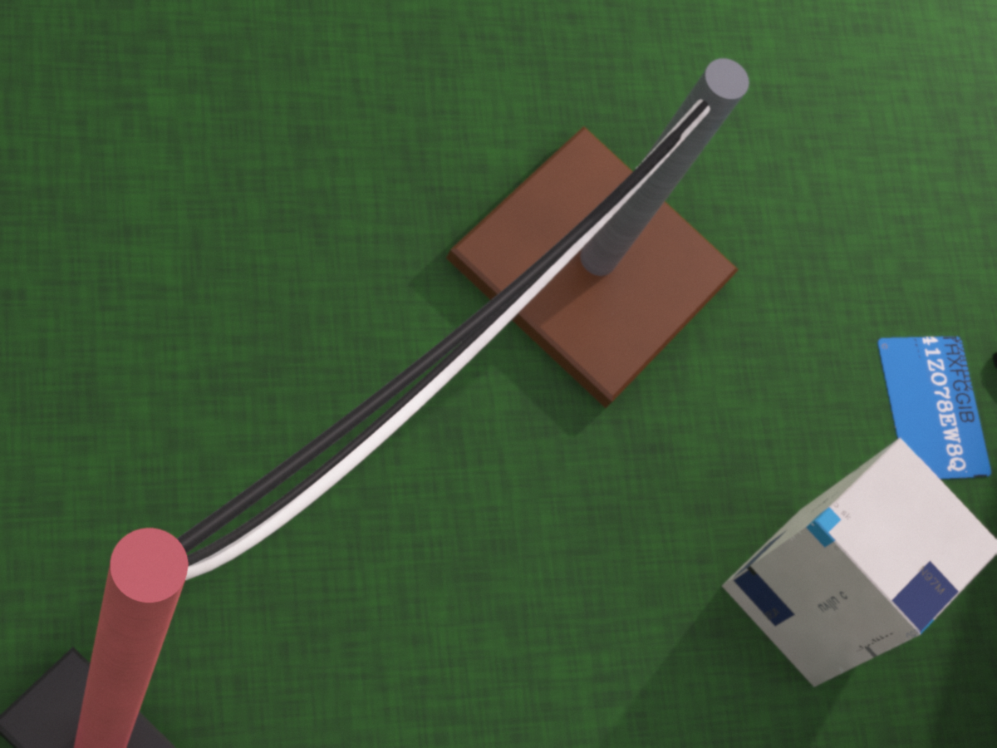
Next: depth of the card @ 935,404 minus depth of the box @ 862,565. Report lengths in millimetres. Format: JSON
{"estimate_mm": 187}
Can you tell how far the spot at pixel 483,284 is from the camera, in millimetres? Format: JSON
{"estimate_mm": 979}
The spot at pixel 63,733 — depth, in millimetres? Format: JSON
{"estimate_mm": 835}
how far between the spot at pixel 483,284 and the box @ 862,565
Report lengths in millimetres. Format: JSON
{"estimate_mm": 263}
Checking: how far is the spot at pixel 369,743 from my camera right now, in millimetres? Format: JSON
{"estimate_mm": 883}
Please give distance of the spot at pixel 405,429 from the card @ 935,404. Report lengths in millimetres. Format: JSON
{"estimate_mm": 312}
